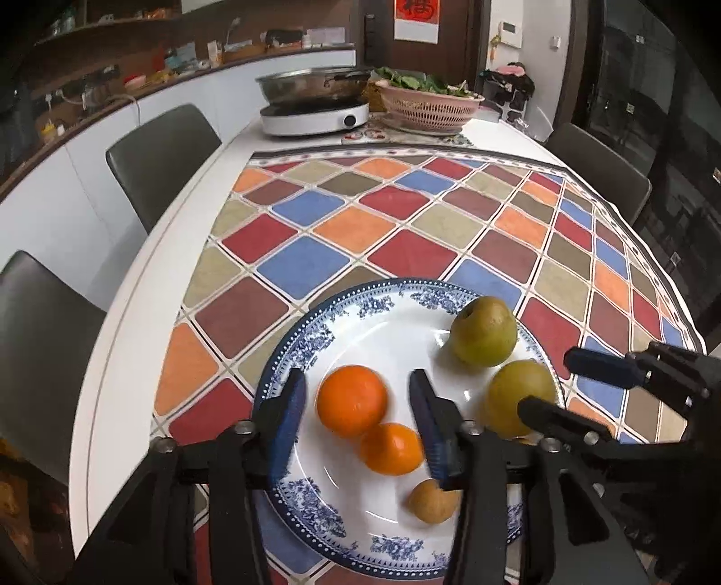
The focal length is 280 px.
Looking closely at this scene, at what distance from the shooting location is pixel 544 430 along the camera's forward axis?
0.100 m

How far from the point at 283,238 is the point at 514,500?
30.9cm

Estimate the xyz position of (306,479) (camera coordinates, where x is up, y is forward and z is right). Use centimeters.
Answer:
(-10.2, 13.8, -3.0)

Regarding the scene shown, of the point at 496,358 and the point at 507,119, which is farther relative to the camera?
the point at 507,119

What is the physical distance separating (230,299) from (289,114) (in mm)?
431

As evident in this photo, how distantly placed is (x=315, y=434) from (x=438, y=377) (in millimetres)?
92

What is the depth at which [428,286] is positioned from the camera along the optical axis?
0.724 ft

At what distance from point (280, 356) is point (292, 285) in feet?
0.260

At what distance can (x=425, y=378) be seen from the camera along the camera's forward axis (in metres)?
0.108

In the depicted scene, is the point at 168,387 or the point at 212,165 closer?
the point at 168,387

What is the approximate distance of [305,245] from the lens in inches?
10.82

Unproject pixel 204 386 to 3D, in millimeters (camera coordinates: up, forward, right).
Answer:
(-61, 182, -117)

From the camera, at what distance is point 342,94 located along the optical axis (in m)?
0.433

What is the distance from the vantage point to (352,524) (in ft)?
0.398

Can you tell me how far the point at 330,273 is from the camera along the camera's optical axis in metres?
0.251

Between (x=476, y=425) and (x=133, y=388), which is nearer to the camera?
(x=476, y=425)

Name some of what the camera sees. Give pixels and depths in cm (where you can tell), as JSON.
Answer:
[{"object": "yellow-green pear", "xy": [517, 395]}, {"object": "blue-patterned white plate", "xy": [316, 333], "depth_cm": 19.7}, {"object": "large orange", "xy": [353, 402], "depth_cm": 11.6}, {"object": "steel pot", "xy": [309, 87], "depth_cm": 40.8}, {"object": "small mandarin", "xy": [391, 449], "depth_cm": 13.2}]

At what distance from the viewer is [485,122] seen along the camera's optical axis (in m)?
0.662
